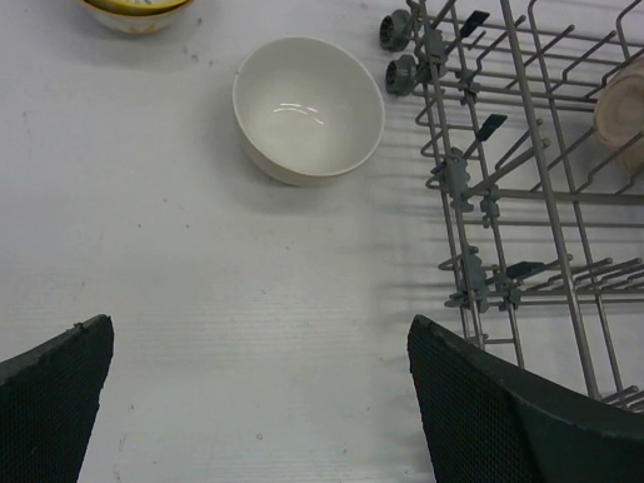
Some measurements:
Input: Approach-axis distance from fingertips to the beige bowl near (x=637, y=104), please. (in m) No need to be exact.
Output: 0.27
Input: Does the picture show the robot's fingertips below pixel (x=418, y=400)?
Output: no
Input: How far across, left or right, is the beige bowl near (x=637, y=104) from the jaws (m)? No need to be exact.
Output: 0.30 to the right
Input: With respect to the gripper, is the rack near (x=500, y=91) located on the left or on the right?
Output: right
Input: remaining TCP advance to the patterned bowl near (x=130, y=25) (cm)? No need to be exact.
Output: 30
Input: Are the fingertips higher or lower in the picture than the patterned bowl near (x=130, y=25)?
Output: lower
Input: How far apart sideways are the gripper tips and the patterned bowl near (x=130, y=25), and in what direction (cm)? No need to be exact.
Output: 10 to the left
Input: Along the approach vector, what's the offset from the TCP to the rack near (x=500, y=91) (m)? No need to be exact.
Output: 0.36
